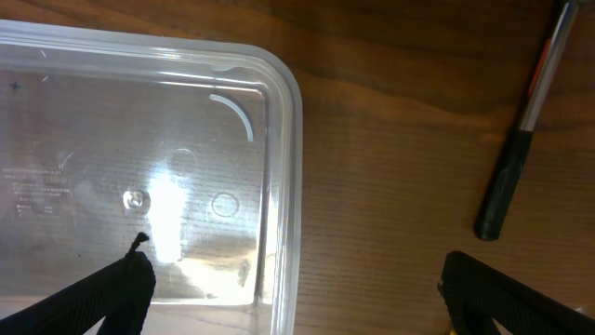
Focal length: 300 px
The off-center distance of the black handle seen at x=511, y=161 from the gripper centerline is 0.150 m right.
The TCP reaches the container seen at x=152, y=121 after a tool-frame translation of 0.092 m left, 0.017 m up and 0.115 m forward.
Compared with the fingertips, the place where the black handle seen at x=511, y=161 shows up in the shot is higher.
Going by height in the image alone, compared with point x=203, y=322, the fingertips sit higher.
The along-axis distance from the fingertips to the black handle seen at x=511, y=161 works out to 0.119 m.
